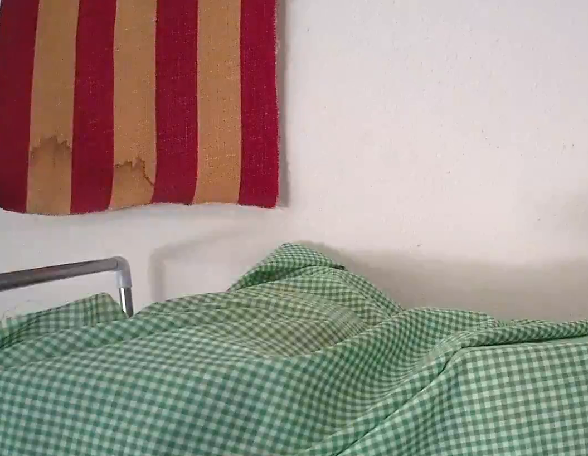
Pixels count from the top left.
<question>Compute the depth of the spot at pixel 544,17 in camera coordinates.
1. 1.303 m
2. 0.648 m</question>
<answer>2</answer>
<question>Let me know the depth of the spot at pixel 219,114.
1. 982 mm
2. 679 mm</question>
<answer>2</answer>
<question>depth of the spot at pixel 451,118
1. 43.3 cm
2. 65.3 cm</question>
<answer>2</answer>
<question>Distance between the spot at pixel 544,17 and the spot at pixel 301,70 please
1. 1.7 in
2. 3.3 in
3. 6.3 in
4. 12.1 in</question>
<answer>4</answer>
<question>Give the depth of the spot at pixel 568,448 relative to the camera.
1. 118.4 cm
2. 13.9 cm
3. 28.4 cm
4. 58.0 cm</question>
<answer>3</answer>
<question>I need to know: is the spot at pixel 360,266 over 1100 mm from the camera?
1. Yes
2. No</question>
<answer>2</answer>
